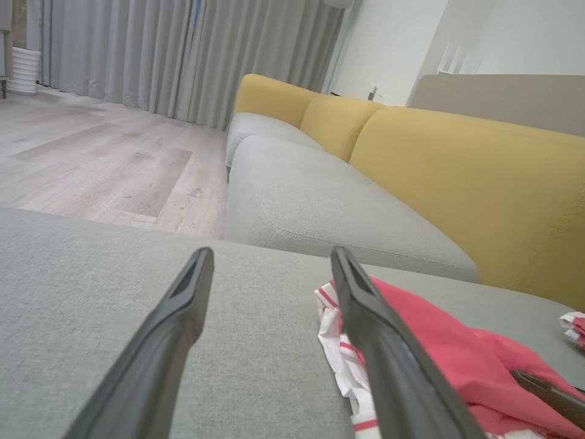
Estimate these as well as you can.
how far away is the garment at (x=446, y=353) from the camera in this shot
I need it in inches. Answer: 8.9 inches
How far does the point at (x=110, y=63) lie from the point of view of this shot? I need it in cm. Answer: 300.3 centimeters
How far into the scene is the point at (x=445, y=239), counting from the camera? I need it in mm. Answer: 787 millimeters
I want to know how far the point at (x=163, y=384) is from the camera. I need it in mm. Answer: 58 millimeters
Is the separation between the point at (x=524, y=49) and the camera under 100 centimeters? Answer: No
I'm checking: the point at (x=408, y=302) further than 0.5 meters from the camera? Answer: No
